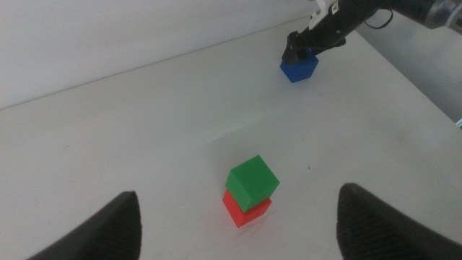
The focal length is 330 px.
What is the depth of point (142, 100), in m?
0.64
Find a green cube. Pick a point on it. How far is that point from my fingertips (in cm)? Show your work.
Where the fingertips would meet: pixel (244, 210), depth ≈ 11.9 cm
Green cube: pixel (253, 183), depth ≈ 42.2 cm
Ahead = object depth − fingertip depth = 42.2 − 11.9 = 30.3 cm
Right of the fingertips ≈ 2.0 cm
Down from the fingertips ≈ 3.8 cm
Straight-line distance = √(ahead² + right² + down²) = √(30.3² + 2.0² + 3.8²) = 30.6 cm
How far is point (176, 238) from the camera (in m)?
0.49
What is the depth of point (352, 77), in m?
0.75
